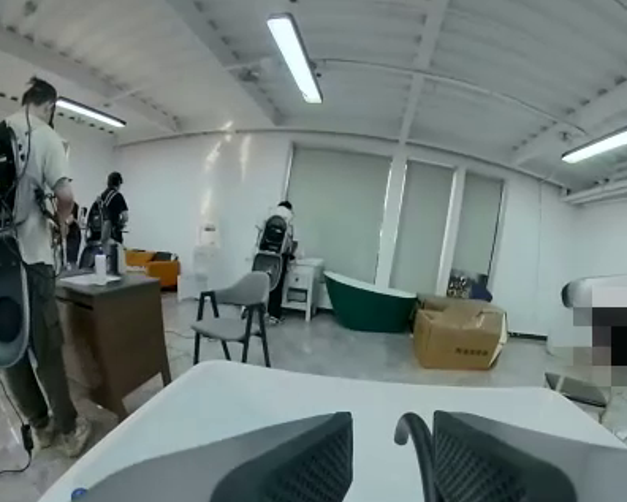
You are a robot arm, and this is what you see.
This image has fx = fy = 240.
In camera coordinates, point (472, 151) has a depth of 304 cm.
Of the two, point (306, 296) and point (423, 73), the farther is point (306, 296).
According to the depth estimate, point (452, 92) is 222 cm from the camera.
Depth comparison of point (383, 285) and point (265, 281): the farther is point (383, 285).
